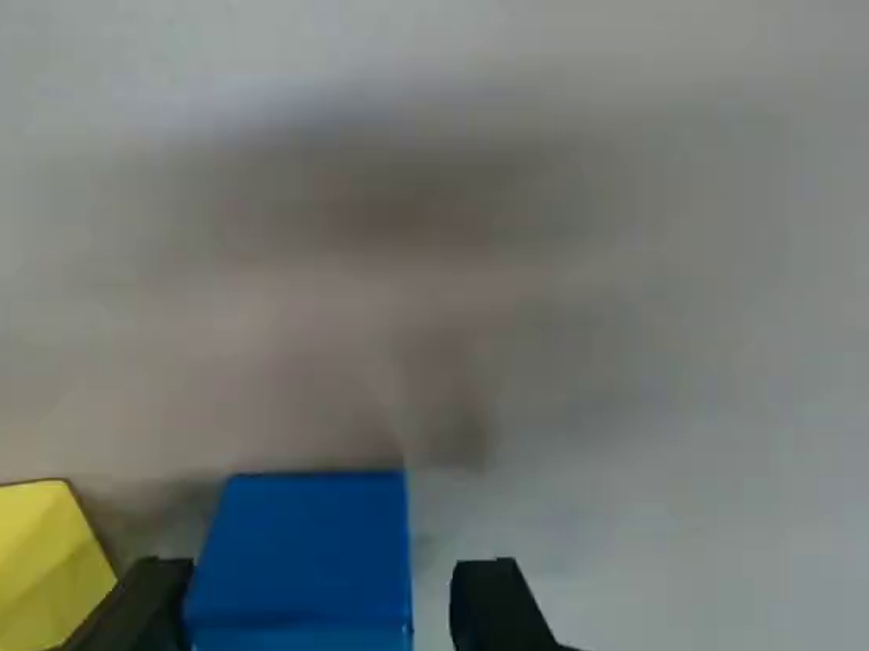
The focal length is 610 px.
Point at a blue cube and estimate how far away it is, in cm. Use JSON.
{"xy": [298, 606], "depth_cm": 12.6}
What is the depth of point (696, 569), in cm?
18.3
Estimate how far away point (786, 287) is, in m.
0.138
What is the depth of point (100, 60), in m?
0.118
